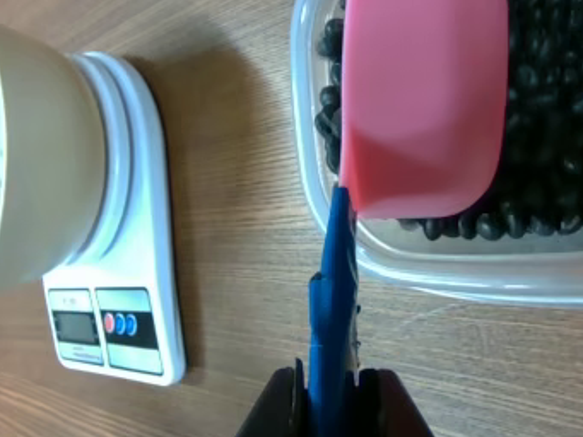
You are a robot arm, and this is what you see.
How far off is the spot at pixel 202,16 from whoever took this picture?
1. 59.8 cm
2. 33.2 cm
2.

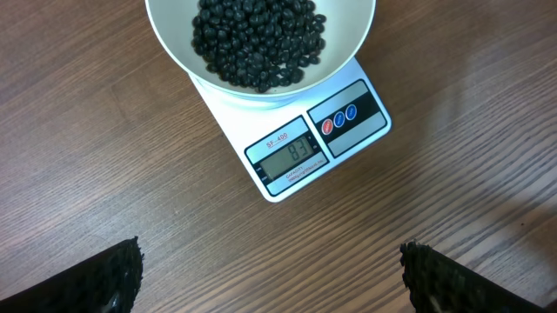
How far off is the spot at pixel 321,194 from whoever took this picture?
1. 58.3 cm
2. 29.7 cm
2.

